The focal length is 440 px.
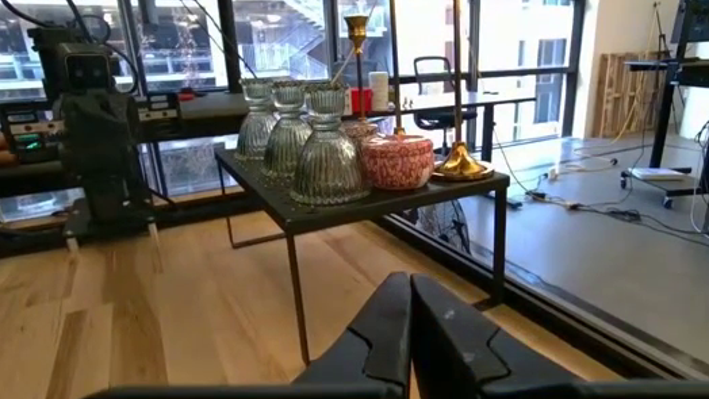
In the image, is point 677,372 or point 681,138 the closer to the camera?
point 677,372

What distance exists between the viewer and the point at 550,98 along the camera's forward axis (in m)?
4.82

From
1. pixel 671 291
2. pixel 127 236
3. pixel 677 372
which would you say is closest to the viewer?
pixel 677 372

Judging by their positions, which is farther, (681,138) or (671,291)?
(681,138)

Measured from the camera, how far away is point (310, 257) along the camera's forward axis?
57.8 centimetres

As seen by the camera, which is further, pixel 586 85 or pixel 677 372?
pixel 586 85

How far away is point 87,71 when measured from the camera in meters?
0.54

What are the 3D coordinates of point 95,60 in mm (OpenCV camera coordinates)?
(-310, -166, 542)

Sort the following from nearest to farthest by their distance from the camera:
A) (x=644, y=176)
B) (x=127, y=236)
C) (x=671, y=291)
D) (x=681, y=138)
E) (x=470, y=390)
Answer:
1. (x=470, y=390)
2. (x=127, y=236)
3. (x=671, y=291)
4. (x=644, y=176)
5. (x=681, y=138)

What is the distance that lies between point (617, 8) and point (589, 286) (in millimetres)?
3798

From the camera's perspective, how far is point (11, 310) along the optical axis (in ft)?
1.58

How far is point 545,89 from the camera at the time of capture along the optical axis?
4.78 m

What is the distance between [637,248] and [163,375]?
8.987ft

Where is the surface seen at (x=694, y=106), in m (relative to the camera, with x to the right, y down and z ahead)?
(3.252, -0.893, 4.064)

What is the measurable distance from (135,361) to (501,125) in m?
4.54

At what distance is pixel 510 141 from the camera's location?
4.56m

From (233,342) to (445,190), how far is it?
0.24 meters

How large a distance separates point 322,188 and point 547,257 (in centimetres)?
235.2

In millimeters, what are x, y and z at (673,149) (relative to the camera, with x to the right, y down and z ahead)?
(2904, -457, 3874)

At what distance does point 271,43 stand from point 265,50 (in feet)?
0.23

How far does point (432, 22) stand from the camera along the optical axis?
404.0 centimetres

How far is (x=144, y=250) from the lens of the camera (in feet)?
2.05

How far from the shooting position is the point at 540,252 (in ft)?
8.08
